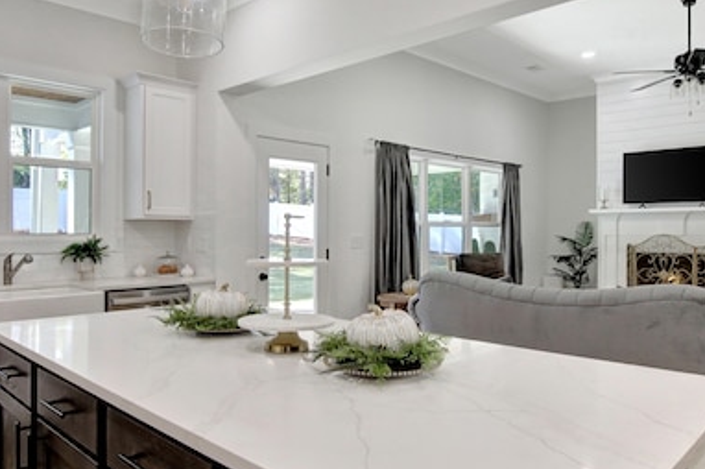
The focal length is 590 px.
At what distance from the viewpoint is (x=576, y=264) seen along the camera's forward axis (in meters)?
8.44

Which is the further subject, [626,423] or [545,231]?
[545,231]

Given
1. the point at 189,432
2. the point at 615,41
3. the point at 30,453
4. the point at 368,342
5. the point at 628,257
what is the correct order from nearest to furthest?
the point at 189,432 < the point at 368,342 < the point at 30,453 < the point at 615,41 < the point at 628,257

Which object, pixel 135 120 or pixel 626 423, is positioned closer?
pixel 626 423

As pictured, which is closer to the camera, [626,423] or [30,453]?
[626,423]

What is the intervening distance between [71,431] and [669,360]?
245cm

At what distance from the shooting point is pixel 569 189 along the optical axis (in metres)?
8.73

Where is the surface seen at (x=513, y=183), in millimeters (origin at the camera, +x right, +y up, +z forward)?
(2173, 700, 8007)

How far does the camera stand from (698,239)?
689 centimetres

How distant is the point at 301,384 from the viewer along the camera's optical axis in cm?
151

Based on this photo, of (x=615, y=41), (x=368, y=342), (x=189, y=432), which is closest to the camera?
(x=189, y=432)

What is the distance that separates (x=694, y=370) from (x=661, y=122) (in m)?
5.43

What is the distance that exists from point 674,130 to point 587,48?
168 centimetres

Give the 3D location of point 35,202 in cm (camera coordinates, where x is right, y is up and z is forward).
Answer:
(-234, 25, 434)

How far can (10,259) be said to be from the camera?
412 centimetres

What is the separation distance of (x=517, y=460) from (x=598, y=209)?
7250mm

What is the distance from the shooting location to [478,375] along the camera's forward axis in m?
1.63

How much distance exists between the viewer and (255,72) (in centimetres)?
423

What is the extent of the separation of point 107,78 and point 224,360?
3.62 m

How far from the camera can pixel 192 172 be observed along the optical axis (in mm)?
4801

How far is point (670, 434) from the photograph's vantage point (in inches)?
46.4

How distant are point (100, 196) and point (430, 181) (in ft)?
11.9

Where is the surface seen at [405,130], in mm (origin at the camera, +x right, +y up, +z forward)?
(563, 1131, 6329)
